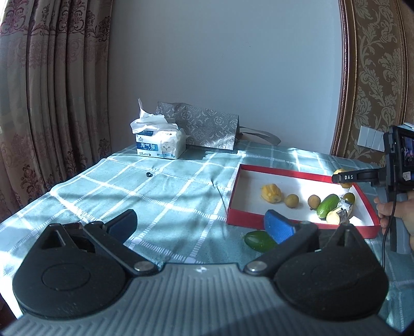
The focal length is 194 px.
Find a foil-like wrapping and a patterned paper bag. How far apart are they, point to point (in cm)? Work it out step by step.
Foil-like wrapping: at (340, 213), depth ≈ 27.4 cm
Patterned paper bag: at (204, 126), depth ≈ 61.9 cm
Gap in the image plane ≈ 32.0 cm
Depth gap = 61.9 - 27.4 = 34.5 cm
Straight-line distance = √(gap in the image plane² + depth gap²) = √(32.0² + 34.5²) = 47.1 cm
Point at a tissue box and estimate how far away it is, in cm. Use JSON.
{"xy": [160, 144], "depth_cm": 53.2}
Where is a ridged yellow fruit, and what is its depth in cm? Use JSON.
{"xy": [271, 192], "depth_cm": 35.7}
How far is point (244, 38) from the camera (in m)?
0.717
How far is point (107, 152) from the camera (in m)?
1.144
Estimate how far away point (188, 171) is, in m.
0.483
